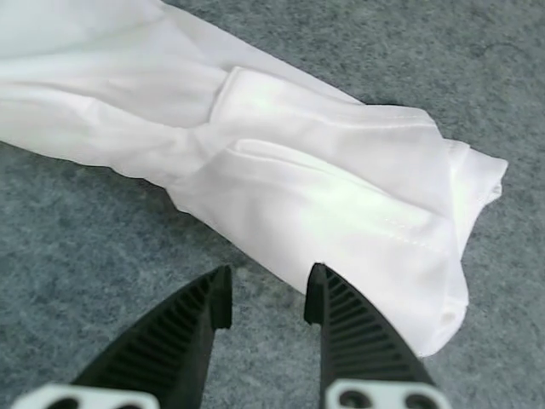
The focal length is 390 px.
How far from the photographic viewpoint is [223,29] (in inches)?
8.67

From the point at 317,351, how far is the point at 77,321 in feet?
0.36

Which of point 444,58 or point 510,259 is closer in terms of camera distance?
point 510,259

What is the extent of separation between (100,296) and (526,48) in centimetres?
27.9

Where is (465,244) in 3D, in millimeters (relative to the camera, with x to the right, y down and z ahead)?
(103, 23, 201)

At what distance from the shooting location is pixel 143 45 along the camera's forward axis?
19.3 cm

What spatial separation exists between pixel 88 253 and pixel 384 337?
0.14 metres

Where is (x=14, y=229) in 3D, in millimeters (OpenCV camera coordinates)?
(-116, 14, 179)

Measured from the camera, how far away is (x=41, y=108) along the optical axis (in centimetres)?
16.7

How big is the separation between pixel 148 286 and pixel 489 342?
16.6 centimetres

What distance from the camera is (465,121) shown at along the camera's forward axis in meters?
0.22

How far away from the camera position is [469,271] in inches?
7.80

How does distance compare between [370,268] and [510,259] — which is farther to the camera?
[510,259]

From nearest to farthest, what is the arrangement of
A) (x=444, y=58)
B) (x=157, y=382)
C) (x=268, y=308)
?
1. (x=157, y=382)
2. (x=268, y=308)
3. (x=444, y=58)

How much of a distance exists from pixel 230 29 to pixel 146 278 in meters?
0.14

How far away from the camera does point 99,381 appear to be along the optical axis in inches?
3.05

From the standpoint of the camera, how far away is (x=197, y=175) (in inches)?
6.82

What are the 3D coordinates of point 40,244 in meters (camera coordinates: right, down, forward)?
(-0.104, 0.020, 0.178)

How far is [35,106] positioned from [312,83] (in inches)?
5.24

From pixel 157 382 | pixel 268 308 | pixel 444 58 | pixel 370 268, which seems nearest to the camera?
pixel 157 382

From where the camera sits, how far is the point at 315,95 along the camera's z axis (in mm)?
198

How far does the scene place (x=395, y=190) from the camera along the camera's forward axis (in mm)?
181
